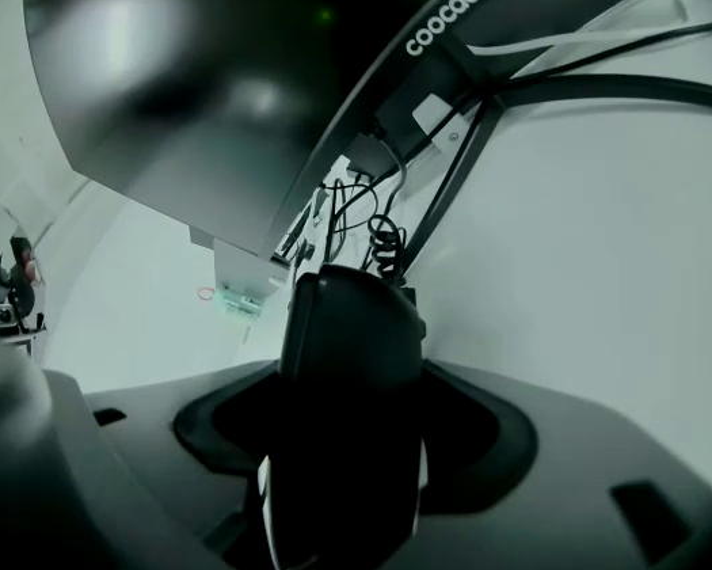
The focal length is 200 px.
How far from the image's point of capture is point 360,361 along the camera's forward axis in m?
0.09

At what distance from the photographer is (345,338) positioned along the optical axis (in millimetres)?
85

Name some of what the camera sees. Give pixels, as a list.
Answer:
- black telephone handset [349, 342]

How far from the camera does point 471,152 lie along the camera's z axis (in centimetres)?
14.0

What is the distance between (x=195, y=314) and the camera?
1004 millimetres

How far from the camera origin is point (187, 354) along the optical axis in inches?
40.03

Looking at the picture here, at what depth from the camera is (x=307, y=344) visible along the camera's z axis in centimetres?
8.2

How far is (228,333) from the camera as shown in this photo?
3.442ft
